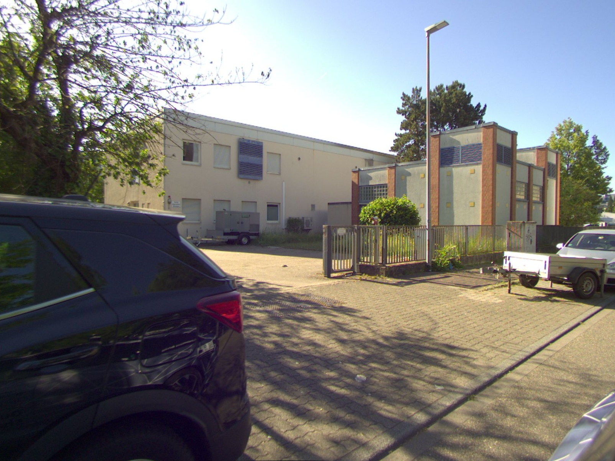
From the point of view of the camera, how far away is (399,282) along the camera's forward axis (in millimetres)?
9002

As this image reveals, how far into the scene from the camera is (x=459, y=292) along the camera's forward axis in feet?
27.0

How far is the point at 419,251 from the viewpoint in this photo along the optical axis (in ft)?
37.8

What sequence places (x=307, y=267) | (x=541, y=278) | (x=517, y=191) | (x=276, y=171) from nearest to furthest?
(x=541, y=278) < (x=307, y=267) < (x=517, y=191) < (x=276, y=171)

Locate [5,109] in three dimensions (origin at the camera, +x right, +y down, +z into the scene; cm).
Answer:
(-509, -196, 619)

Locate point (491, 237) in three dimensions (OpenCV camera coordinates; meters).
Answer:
(7.09, 0.24, 15.08)

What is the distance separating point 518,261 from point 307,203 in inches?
897

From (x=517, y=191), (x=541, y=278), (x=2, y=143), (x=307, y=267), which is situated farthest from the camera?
(x=517, y=191)

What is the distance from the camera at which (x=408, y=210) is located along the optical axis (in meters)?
18.4

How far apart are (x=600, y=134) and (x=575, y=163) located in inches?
150

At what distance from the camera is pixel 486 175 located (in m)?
19.0

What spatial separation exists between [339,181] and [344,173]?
0.98 meters

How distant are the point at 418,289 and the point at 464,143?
46.0 feet

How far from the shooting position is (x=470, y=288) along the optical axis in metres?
8.71

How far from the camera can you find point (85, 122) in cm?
687

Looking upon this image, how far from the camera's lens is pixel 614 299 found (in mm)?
8271

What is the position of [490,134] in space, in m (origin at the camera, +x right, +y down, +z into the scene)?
(8.85, -4.47, 18.86)

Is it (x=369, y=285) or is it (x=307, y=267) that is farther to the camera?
(x=307, y=267)

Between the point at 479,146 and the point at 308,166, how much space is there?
14.6 m

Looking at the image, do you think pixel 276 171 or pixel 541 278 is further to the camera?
pixel 276 171

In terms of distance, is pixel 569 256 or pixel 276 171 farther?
pixel 276 171

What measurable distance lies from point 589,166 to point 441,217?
3880 cm

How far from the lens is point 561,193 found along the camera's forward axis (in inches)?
1170
